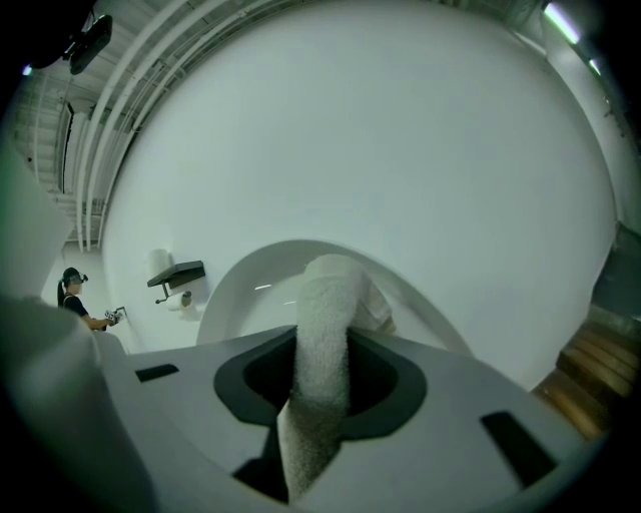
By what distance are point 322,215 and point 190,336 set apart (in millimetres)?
685

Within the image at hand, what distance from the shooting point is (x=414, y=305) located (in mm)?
133

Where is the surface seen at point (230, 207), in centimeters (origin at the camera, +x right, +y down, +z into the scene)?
(-23.2, -11.5, 35.2)

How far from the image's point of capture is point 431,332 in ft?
0.418

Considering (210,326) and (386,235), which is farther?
(386,235)

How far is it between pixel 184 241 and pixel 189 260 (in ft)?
0.219

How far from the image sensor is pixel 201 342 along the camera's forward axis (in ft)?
0.514

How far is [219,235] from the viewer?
367mm

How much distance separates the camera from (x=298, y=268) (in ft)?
0.588

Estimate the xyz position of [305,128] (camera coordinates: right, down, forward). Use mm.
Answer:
(-33, -286, 292)

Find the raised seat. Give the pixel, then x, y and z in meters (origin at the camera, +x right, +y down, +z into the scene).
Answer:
[251,276], at (-0.086, 0.030, 0.179)

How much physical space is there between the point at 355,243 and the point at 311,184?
151 millimetres

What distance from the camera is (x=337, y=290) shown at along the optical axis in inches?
3.74

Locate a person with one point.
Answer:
(72, 291)

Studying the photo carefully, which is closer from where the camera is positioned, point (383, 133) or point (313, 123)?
point (383, 133)

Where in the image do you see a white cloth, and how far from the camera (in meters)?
(325, 341), 0.085 meters

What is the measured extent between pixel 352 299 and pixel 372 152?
0.300 metres

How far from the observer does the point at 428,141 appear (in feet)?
0.772

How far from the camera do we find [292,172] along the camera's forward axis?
12.05 inches

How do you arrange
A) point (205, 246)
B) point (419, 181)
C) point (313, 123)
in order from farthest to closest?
point (205, 246) > point (313, 123) > point (419, 181)
